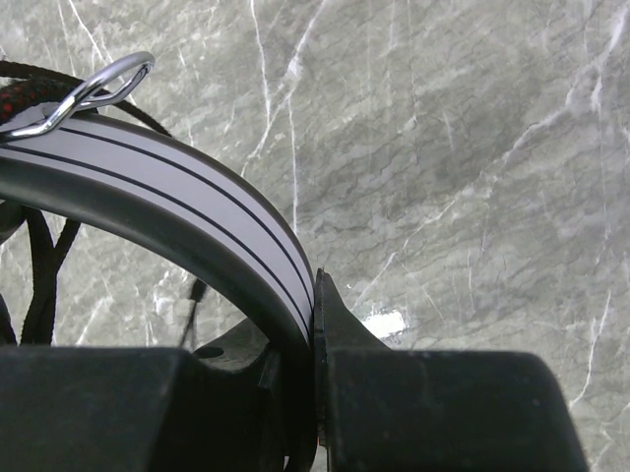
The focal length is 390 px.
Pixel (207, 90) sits 0.34 m from the camera.
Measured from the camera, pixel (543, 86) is 0.26 m away.
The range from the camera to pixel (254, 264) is 0.08 m.
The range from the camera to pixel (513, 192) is 0.28 m.
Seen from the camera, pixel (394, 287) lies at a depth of 0.31 m.
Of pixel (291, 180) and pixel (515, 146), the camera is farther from pixel (291, 180).
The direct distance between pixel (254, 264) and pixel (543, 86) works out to 0.27 m.
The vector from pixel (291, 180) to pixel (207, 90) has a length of 0.11 m.
